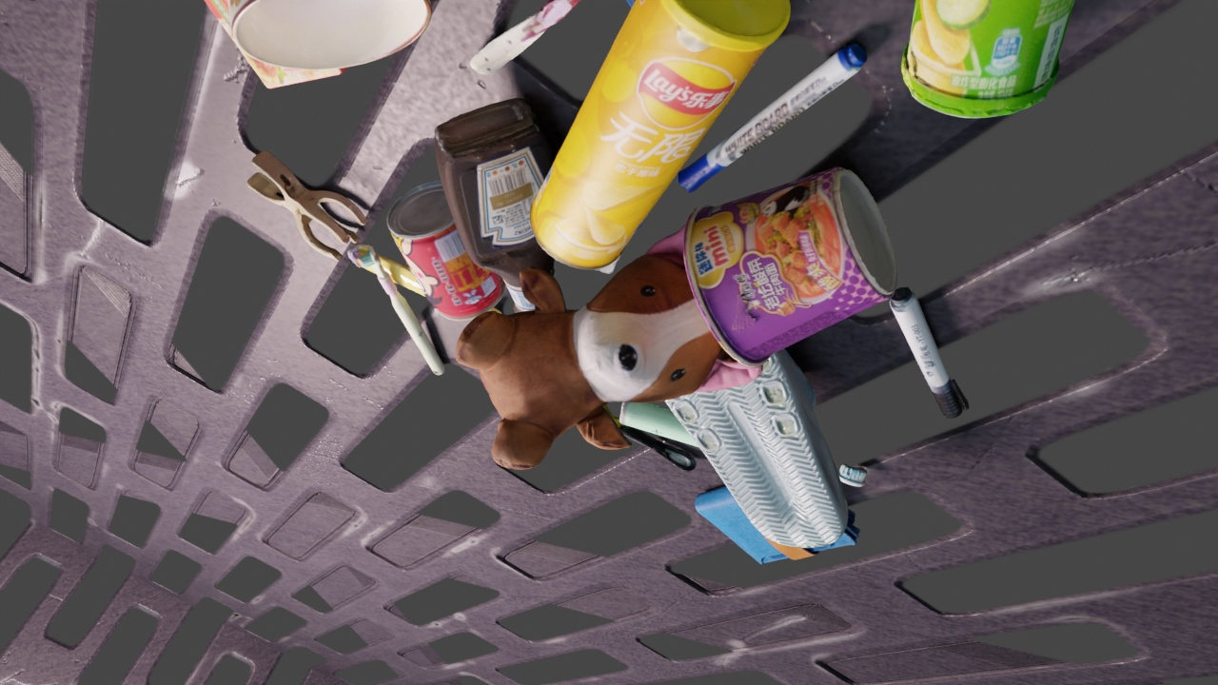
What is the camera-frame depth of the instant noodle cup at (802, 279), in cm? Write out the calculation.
Opposite edges: (696, 299), (886, 228)
True size parallel to the image plane ~ 12.5 cm
Size in pixels = sqrt((886 - 696)**2 + (299 - 228)**2) = 203 px
Focal length ~ 870 px
Depth = focal length * true size / size in pixels = 870 * 12.5 / 203 = 53.6 cm
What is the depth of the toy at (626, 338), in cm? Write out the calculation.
Opposite edges: (455, 359), (683, 238)
True size parallel to the image plane ~ 17.9 cm
Size in pixels = sqrt((683 - 455)**2 + (359 - 238)**2) = 258 px
Depth = focal length * true size / size in pixels = 870 * 17.9 / 258 = 60.4 cm
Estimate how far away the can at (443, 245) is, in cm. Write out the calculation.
Opposite edges: (404, 194), (479, 314)
True size parallel to the image plane ~ 10.9 cm
Size in pixels = sqrt((479 - 404)**2 + (314 - 194)**2) = 142 px
Depth = focal length * true size / size in pixels = 870 * 10.9 / 142 = 66.8 cm
